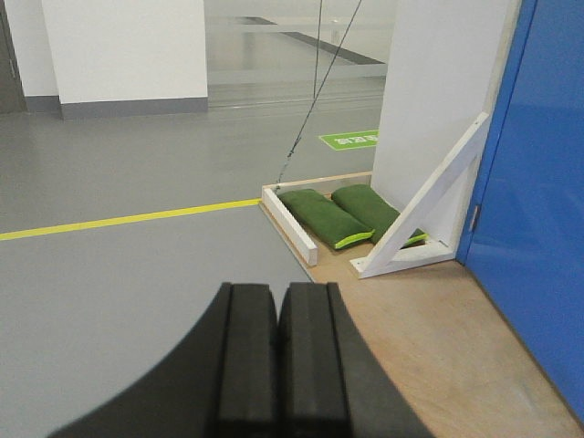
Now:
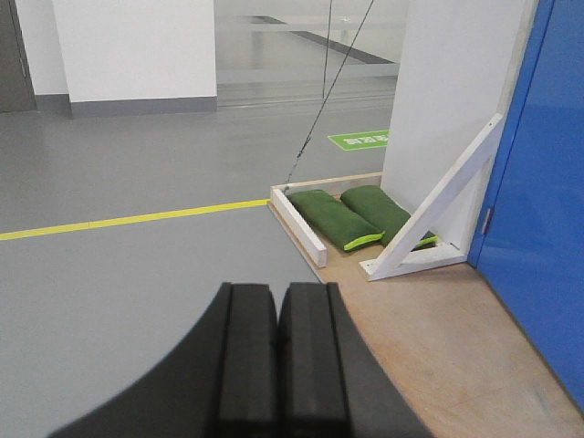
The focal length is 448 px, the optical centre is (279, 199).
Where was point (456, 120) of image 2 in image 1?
[444, 120]
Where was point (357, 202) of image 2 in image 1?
[347, 201]
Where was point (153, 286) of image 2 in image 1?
[145, 286]
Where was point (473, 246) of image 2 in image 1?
[461, 244]
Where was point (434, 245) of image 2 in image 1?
[423, 242]
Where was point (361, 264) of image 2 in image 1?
[352, 262]
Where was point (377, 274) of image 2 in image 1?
[367, 271]
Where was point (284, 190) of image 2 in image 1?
[275, 189]
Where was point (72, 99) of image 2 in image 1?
[62, 101]
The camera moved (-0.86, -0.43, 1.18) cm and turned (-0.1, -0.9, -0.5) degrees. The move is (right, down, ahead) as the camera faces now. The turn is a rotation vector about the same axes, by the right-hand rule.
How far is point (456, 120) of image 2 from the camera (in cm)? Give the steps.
In image 1: (444, 120)
Lens distortion: small
Without the rotation = (444, 120) rotated by (0.1, 0.9, 0.5) degrees = (453, 120)
Parallax in x = 453 − 456 = -3 px, too small to triangulate
Estimated depth ≈ 159.4 cm
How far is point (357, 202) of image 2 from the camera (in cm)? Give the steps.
In image 1: (347, 201)
Lens distortion: small
Without the rotation = (347, 201) rotated by (0.1, 0.9, 0.5) degrees = (354, 201)
Parallax in x = 354 − 357 = -3 px, too small to triangulate
Estimated depth ≈ 191.6 cm
